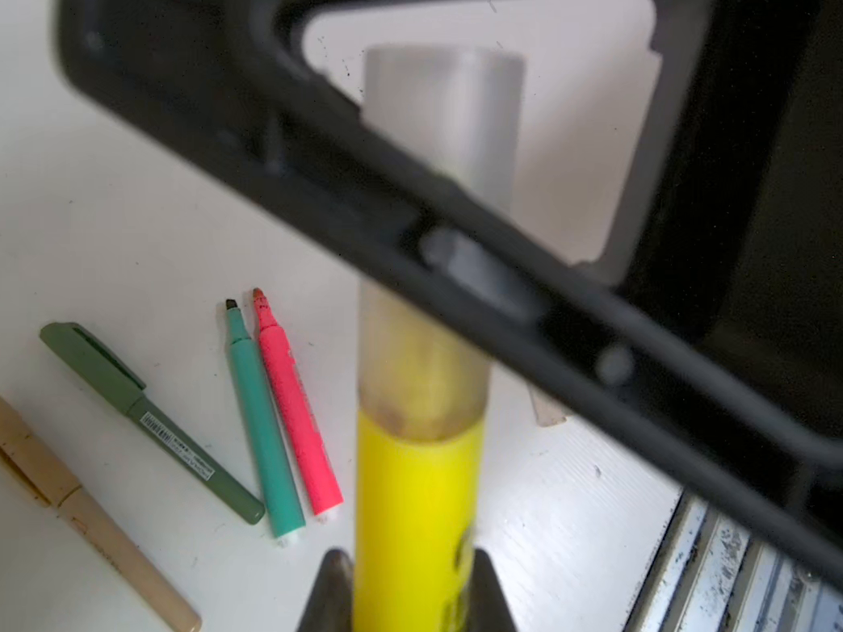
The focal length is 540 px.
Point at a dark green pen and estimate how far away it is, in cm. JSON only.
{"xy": [150, 418], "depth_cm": 25.8}
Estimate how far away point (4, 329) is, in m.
0.27
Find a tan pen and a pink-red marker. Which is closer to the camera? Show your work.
Tan pen: pixel (84, 511), depth ≈ 23.7 cm
Pink-red marker: pixel (298, 410), depth ≈ 27.6 cm
Compare the depths: 23.7 < 27.6
Closer: tan pen
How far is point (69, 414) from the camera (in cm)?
25.9
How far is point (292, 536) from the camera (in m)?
0.26
